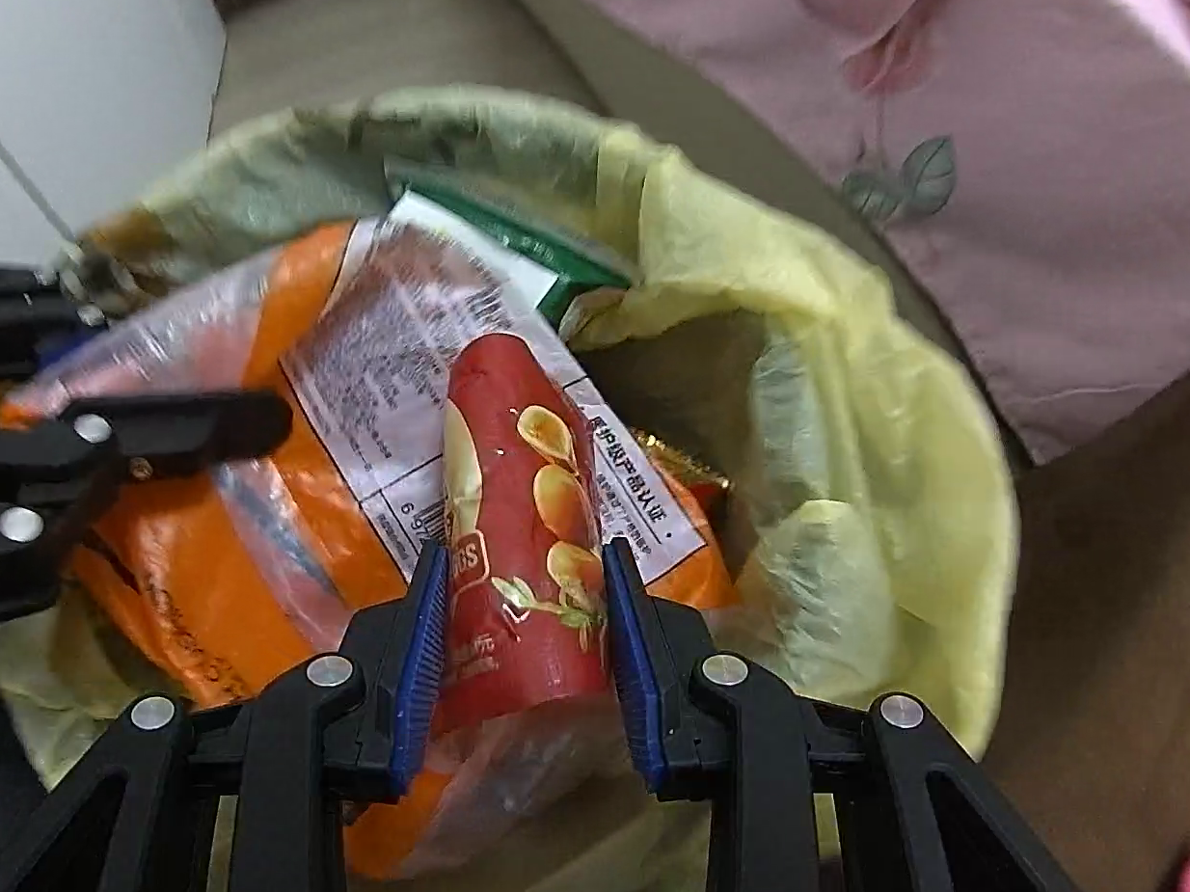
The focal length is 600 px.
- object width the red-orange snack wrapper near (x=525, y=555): 3 cm.
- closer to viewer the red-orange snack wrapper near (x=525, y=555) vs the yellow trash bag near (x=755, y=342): The red-orange snack wrapper.
